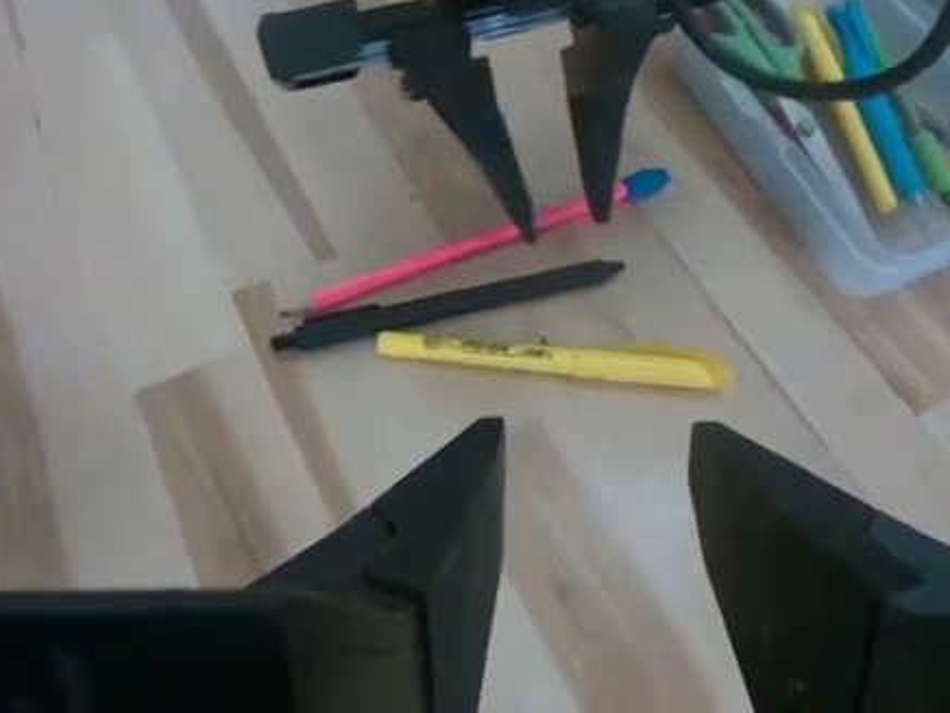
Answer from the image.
Query: If the image were flipped top to bottom before planning, on which side, right or left, would the blue cap at (648, 184) appear?
Result: Right
Query: Is the blue cap at (648, 184) neither right of the centre nor in the exact middle of the photo?
Result: No
